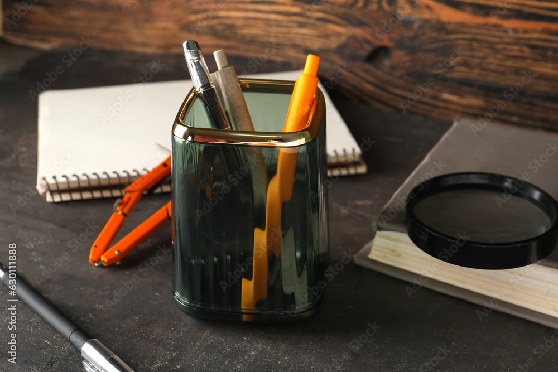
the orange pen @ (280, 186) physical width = 1cm
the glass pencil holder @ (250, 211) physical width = 8cm
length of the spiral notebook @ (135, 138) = 22cm
